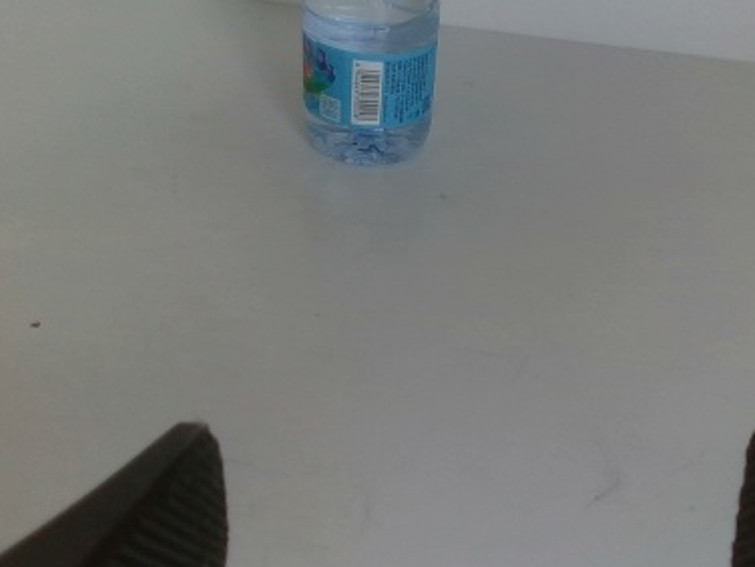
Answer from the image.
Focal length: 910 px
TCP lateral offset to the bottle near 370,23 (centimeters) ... 3.7 to the left
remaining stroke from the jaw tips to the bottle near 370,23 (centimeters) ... 30.9
